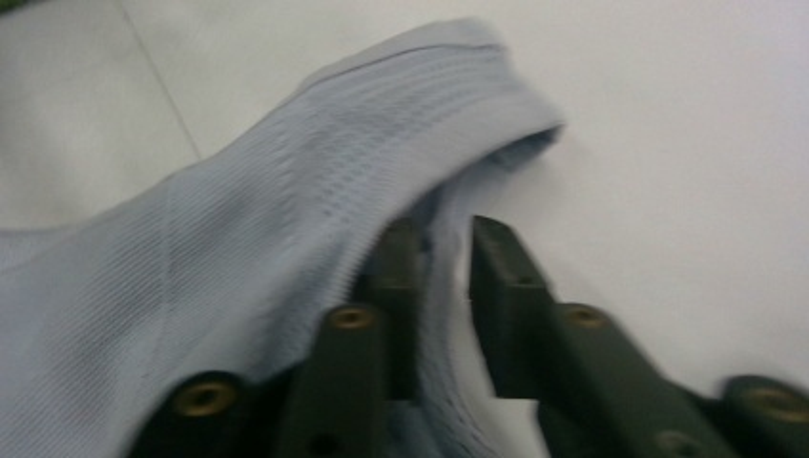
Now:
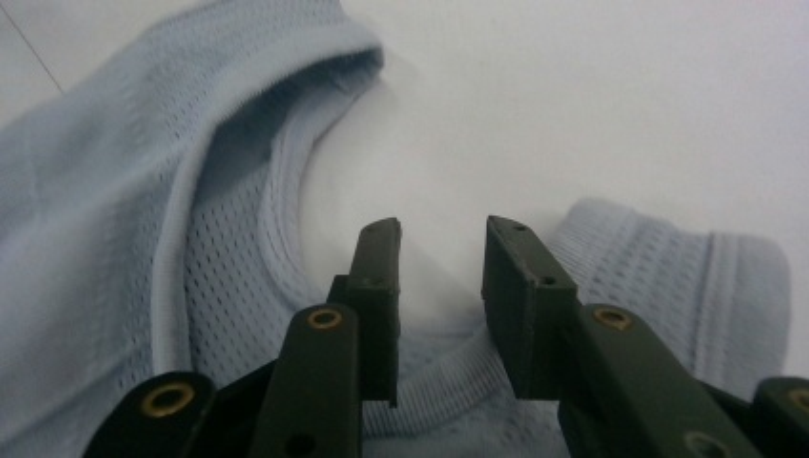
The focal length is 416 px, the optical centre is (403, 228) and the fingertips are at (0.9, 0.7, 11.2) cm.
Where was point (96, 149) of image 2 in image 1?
[239, 228]
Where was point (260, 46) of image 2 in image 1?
[440, 116]
